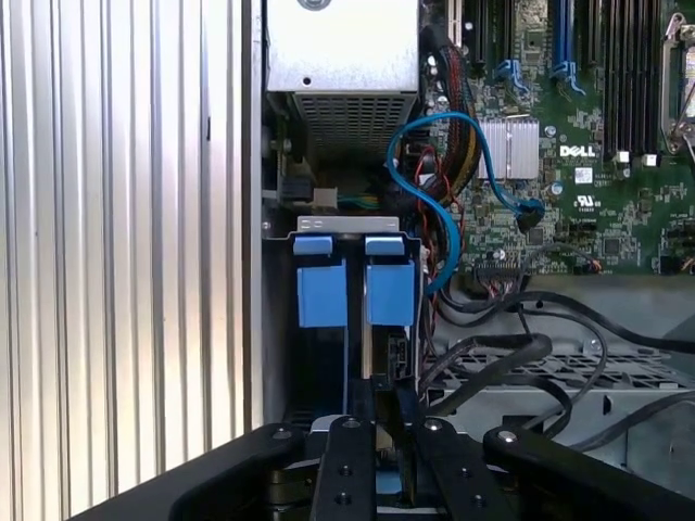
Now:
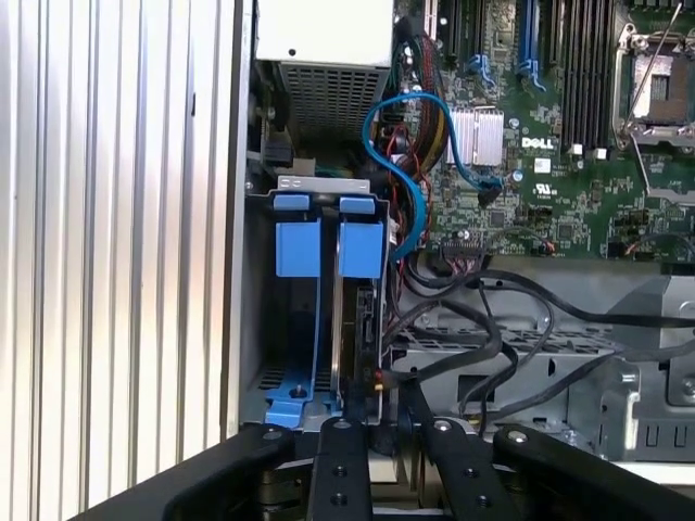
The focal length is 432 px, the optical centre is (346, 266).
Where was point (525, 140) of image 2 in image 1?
[563, 149]
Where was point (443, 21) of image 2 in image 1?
[468, 25]
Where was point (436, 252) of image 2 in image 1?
[469, 274]
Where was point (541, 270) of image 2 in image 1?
[585, 289]
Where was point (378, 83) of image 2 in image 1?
[403, 106]
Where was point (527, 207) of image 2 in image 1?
[568, 222]
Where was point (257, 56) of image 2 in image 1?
[269, 88]
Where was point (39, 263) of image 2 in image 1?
[60, 300]
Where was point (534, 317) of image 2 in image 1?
[580, 339]
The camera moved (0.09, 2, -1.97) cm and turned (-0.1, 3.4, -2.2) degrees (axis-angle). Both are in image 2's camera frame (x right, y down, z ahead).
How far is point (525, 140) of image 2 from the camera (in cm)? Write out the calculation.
Same point in image 1: (563, 149)
Lens distortion: small
Without the rotation = (563, 149) rotated by (0.1, -3.4, 2.2) degrees = (536, 159)
Disparity in y = 159 - 140 = 19 px
Pixels from centre = 159 - 266 = -107 px
Depth = (focal length × move down - pixels from centre × move ahead) / disparity = (432 × 2 - (-107) × (-1.97)) / 19 = (864 - 210.79) / 19 = 653.21 / 19 = 34.4 cm
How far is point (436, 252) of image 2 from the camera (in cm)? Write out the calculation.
Same point in image 1: (469, 274)
Lens distortion: small
Without the rotation = (469, 274) rotated by (0.1, -3.4, 2.2) degrees = (441, 277)
Disparity in y = 277 - 252 = 25 px
Pixels from centre = 277 - 266 = 11 px
Depth = (focal length × move down - pixels from centre × move ahead) / disparity = (432 × 2 - 11 × (-1.97)) / 25 = (864 - (-21.67)) / 25 = 885.67 / 25 = 35.4 cm
